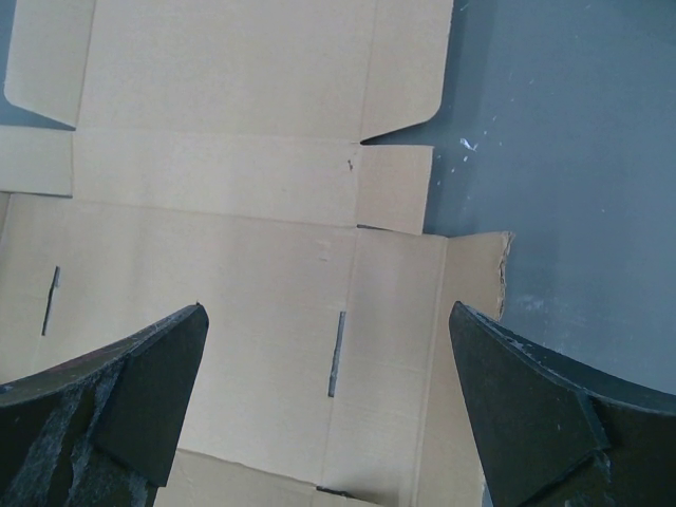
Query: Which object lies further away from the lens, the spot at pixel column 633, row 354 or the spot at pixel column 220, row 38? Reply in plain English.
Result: Checking the spot at pixel column 633, row 354 against the spot at pixel column 220, row 38, the farther from the camera turns out to be the spot at pixel column 220, row 38.
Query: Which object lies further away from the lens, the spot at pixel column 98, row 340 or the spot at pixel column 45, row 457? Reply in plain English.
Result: Checking the spot at pixel column 98, row 340 against the spot at pixel column 45, row 457, the farther from the camera turns out to be the spot at pixel column 98, row 340.
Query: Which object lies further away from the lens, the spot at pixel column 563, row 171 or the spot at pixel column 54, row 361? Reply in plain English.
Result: Checking the spot at pixel column 563, row 171 against the spot at pixel column 54, row 361, the farther from the camera turns out to be the spot at pixel column 54, row 361.
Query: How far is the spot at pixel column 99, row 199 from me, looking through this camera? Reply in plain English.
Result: Measured from the camera, the spot at pixel column 99, row 199 is 353 mm away.
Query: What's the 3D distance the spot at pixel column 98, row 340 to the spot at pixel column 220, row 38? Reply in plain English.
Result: A straight line from the spot at pixel column 98, row 340 to the spot at pixel column 220, row 38 would be 271 mm long.
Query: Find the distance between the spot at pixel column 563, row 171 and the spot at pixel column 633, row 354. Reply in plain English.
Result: A straight line from the spot at pixel column 563, row 171 to the spot at pixel column 633, row 354 would be 122 mm long.
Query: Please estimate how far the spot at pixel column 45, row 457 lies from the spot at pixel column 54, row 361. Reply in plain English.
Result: The 3D distance between the spot at pixel column 45, row 457 and the spot at pixel column 54, row 361 comes to 340 mm.
